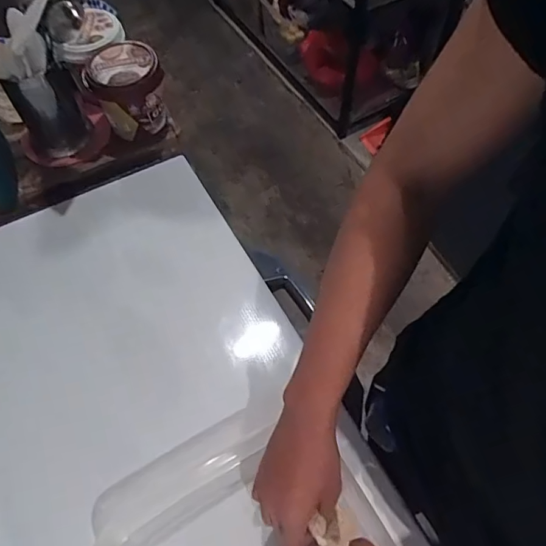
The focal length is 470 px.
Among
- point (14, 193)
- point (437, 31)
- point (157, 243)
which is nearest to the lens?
point (157, 243)

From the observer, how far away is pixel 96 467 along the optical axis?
0.65 m

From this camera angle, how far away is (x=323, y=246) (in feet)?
5.97

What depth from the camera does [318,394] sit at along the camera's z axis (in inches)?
19.72

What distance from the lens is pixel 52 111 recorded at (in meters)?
0.86

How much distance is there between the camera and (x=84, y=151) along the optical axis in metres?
0.88

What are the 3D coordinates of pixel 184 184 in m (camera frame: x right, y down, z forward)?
(-0.156, -0.157, 0.819)

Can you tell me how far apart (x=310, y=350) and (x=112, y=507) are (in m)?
0.31

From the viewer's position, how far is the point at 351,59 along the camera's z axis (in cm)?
182.1

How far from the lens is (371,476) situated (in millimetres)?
609

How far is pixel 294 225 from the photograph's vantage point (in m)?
1.82

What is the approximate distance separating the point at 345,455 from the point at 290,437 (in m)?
0.15

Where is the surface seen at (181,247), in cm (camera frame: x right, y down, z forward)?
(-14.7, -4.2, 75.2)

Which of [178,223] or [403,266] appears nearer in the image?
[403,266]

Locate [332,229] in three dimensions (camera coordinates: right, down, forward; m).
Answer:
(0.232, -0.170, 1.823)

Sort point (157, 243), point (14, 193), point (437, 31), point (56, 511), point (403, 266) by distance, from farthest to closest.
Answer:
point (437, 31) → point (14, 193) → point (157, 243) → point (56, 511) → point (403, 266)

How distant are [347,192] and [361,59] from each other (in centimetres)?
53.2

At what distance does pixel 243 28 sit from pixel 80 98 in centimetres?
144.6

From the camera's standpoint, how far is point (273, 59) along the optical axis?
2.09m

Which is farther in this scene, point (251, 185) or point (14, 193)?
point (251, 185)

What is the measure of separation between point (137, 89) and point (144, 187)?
16.7 cm

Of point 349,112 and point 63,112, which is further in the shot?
point 349,112

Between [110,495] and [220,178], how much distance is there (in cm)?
151.8
